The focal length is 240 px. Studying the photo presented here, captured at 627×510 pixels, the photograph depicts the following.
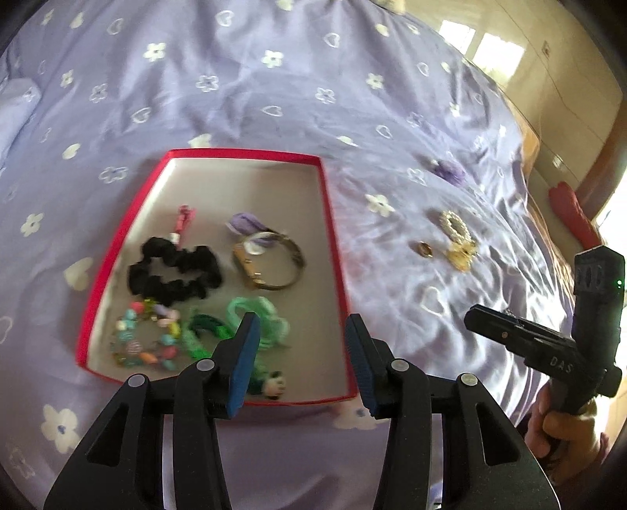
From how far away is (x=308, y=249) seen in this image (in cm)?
24.2

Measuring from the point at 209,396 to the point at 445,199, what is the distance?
440 millimetres

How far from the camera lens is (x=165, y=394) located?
6.3 centimetres

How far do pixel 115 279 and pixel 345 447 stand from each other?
0.752 ft

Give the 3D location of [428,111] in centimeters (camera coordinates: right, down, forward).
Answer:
(32.3, -37.5, 47.0)

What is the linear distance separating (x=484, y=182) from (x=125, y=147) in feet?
2.871

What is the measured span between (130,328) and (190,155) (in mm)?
236

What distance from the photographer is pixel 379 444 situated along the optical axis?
0.113m

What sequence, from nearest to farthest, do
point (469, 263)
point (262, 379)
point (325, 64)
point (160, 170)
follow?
point (262, 379) → point (160, 170) → point (469, 263) → point (325, 64)

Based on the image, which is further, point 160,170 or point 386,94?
point 386,94

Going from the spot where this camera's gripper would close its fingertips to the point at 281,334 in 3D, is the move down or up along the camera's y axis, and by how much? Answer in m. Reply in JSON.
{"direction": "down", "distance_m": 0.020}

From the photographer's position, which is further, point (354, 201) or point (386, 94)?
point (386, 94)

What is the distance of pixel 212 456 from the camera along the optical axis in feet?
0.136

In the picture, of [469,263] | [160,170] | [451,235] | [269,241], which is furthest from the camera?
[451,235]

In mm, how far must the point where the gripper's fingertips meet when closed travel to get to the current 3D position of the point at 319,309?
74

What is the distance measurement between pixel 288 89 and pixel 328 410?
0.519 m

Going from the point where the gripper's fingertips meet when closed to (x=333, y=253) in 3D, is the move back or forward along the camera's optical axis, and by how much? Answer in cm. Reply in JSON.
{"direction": "forward", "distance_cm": 8.9}

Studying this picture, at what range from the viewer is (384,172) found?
35.9 centimetres

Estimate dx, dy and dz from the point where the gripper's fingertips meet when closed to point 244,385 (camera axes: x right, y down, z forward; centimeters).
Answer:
(-2.1, 1.2, -5.1)

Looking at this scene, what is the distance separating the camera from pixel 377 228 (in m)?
0.288

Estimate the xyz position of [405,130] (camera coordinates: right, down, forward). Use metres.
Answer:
(0.245, -0.306, 0.481)

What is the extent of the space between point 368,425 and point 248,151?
1.063ft

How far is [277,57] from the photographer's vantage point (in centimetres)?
36.3

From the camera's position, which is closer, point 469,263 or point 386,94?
point 469,263

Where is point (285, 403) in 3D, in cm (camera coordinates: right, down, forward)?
(-1.1, 9.1, 13.2)

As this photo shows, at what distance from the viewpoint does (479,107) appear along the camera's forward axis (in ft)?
1.551

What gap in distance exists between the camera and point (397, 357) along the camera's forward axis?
0.609 ft
